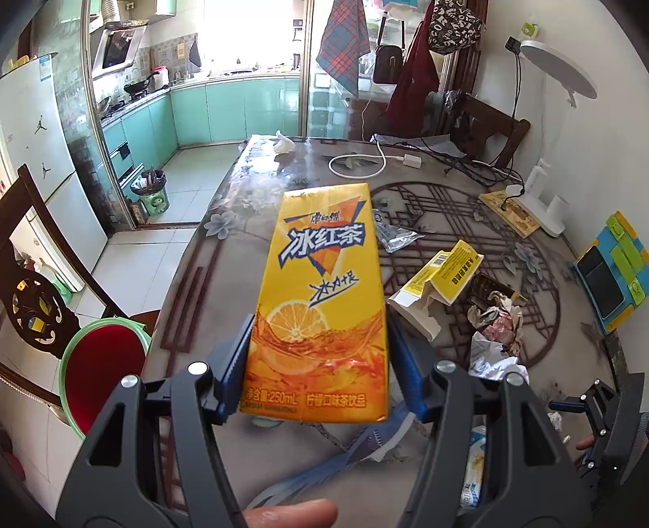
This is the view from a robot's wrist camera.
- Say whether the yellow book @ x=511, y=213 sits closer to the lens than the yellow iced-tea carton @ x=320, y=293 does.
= No
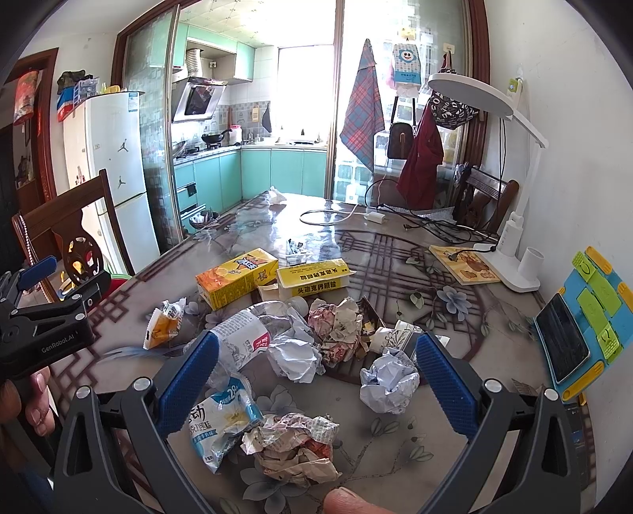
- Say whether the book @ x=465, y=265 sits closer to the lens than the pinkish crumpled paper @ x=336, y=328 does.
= No
